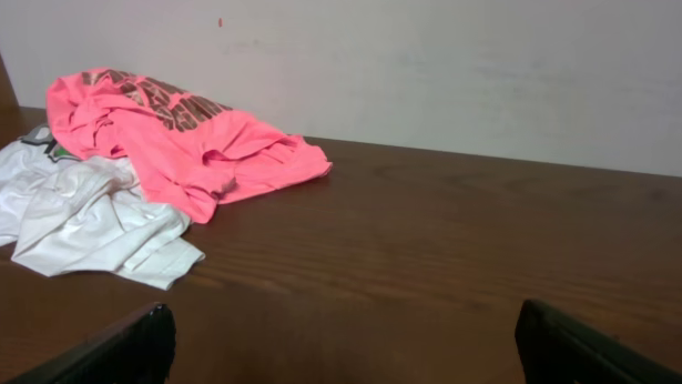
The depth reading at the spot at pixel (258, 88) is 57.6 centimetres.
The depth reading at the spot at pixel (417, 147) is 62.4 centimetres.
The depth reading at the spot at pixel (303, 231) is 39.8 centimetres.
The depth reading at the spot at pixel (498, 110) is 58.8 centimetres.
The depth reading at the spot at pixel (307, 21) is 52.6 centimetres.
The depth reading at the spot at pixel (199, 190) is 39.7 centimetres.
